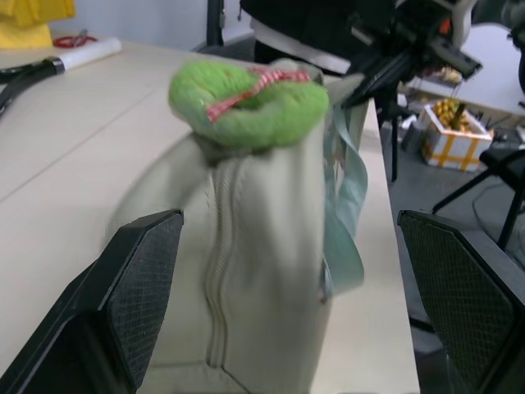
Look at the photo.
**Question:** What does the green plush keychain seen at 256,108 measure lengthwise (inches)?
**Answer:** Best guess, 2.6 in.

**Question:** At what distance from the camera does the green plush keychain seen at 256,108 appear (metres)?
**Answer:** The green plush keychain seen at 256,108 sits about 0.136 m away.

